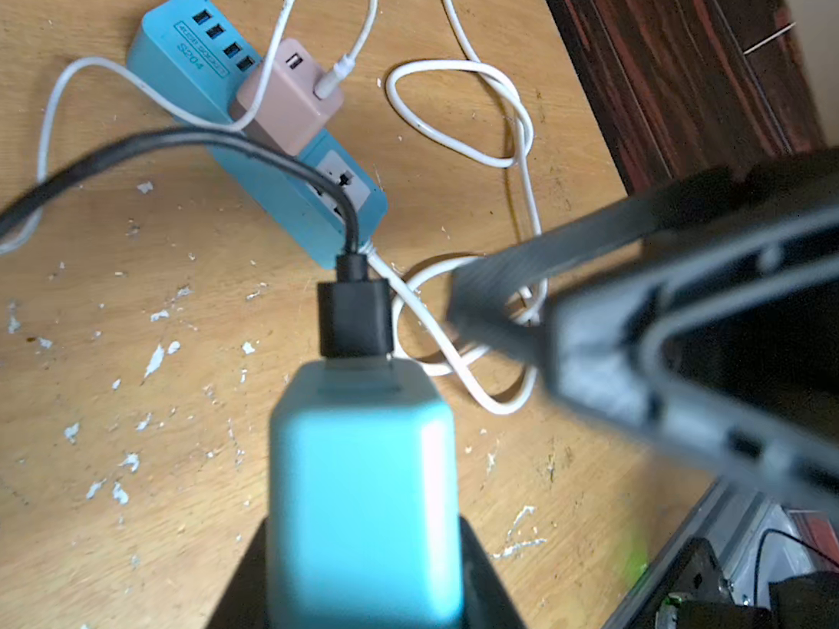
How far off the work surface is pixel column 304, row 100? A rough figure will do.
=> 7 cm
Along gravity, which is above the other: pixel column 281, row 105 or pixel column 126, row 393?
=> pixel column 281, row 105
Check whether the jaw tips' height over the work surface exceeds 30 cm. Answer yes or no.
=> no
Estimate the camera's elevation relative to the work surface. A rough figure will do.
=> 24 cm
